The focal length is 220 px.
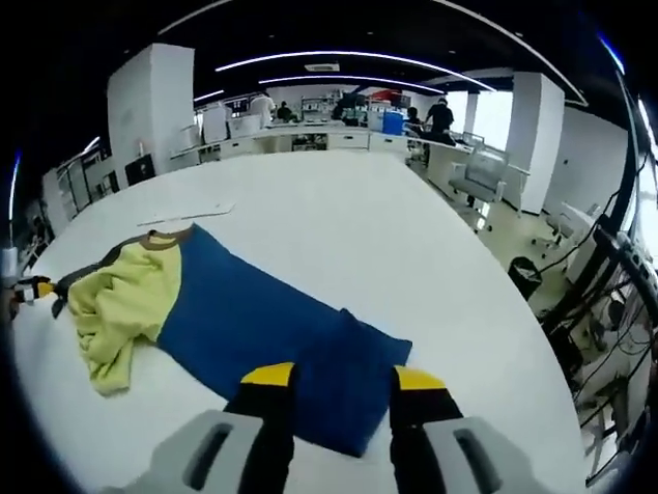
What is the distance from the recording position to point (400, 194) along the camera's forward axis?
0.466 metres

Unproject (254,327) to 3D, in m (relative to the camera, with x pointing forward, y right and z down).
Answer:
(0.184, -0.070, 0.073)

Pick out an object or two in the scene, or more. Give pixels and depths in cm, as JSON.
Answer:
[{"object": "template", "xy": [184, 216], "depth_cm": 39.9}, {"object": "desk", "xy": [340, 226], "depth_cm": 33.8}, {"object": "garment", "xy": [267, 330], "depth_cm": 18.1}]

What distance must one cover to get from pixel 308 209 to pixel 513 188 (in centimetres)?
366.0

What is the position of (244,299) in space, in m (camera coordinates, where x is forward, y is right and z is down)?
(0.212, -0.089, 0.053)

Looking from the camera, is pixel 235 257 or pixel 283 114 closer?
pixel 235 257

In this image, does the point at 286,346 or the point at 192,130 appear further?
the point at 192,130

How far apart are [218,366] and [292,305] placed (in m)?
0.093

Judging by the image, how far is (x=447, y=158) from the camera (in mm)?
2549

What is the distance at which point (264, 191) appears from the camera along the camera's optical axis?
1.574 feet

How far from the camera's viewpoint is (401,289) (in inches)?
8.91

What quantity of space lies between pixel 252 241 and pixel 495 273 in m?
0.358

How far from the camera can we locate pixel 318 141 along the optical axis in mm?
4400

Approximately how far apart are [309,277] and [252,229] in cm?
15.0

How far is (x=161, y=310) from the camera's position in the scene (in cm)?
18.5

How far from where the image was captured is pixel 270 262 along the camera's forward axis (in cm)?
26.7

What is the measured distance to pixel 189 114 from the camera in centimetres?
221.6

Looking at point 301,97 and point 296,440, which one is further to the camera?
point 301,97
